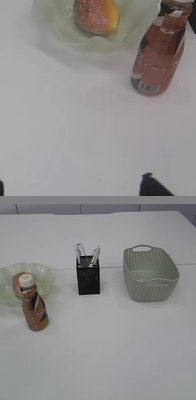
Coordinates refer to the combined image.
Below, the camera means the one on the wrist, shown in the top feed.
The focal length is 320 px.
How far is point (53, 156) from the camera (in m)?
0.395
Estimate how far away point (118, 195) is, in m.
0.368
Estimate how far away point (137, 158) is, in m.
0.400
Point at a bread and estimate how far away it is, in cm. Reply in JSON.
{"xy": [96, 9], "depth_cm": 50.3}
